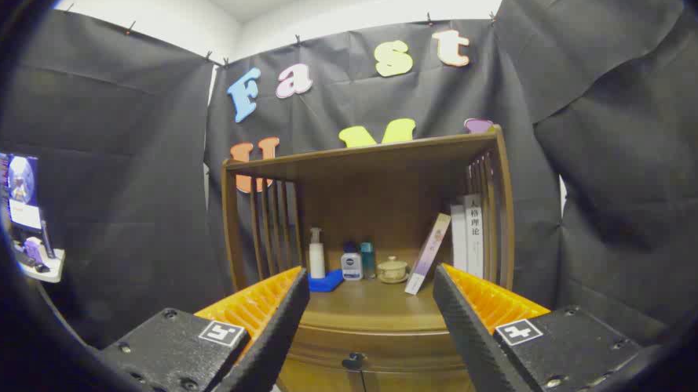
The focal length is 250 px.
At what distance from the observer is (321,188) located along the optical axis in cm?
83.5

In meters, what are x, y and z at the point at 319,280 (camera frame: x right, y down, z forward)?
(-0.090, 0.289, 0.712)

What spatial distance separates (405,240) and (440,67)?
100.0 cm

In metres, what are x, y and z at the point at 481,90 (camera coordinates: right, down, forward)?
(0.625, -0.567, 0.981)

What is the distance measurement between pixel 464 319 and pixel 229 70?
6.278ft

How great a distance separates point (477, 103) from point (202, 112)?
1.58 meters

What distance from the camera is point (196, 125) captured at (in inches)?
50.52

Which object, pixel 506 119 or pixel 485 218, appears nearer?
pixel 485 218

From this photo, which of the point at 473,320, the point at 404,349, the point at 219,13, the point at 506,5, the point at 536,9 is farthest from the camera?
the point at 219,13

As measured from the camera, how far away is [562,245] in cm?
71.3

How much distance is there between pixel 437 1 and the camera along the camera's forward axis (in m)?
1.18

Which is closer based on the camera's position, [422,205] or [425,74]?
[422,205]

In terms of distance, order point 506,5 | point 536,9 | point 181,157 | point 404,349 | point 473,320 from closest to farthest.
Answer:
point 473,320 < point 404,349 < point 536,9 < point 506,5 < point 181,157

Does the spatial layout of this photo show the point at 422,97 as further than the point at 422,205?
Yes

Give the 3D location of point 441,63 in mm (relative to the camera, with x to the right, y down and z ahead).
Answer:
(468, -784, 1071)

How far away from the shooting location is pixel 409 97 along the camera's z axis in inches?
44.07

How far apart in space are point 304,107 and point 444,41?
89.2cm

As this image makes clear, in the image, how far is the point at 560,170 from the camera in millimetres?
725

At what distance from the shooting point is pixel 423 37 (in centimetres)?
111.6

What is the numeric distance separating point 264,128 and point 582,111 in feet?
4.76

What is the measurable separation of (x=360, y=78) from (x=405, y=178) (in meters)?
0.78

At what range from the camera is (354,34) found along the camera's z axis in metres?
1.23

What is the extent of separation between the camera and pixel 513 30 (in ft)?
2.48
